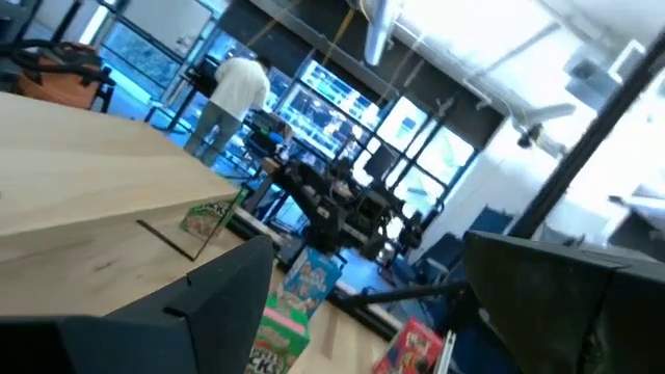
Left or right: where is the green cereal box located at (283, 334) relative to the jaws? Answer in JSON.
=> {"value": "left"}
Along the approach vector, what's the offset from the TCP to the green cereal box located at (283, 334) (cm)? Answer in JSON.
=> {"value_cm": 17.3}
